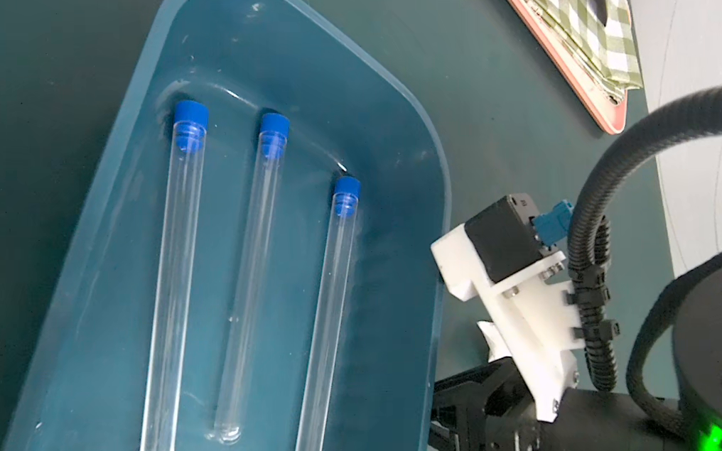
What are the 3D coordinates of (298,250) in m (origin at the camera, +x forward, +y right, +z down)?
(0.265, -0.035, 0.014)

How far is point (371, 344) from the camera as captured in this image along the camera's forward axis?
10.05 inches

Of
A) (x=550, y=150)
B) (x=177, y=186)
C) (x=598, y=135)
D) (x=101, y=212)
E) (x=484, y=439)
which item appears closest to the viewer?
(x=101, y=212)

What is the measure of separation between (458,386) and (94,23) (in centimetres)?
23.1

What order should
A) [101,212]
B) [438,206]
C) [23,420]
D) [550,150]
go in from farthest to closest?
[550,150]
[438,206]
[101,212]
[23,420]

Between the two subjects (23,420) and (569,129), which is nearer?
(23,420)

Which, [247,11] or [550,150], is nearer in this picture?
[247,11]

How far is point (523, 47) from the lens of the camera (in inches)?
19.68

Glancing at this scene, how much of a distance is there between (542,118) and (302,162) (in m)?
0.31

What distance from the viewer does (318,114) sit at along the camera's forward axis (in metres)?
0.27

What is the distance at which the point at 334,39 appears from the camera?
233 millimetres

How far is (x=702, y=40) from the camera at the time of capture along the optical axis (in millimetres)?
715

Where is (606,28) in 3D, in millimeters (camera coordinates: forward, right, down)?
(629, 298, -219)

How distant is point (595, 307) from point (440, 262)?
0.07 m

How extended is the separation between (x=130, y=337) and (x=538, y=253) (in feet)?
0.59

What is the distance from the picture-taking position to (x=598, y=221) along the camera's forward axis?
0.16 m

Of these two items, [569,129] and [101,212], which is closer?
[101,212]

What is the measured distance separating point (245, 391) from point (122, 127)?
0.13m

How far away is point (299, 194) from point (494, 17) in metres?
0.30

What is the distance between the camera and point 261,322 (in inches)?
9.48

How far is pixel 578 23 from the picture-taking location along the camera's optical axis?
1.895 ft

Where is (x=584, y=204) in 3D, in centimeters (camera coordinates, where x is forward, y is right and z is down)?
(15.9, 7.2, -0.5)

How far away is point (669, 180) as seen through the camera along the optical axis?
0.71 meters
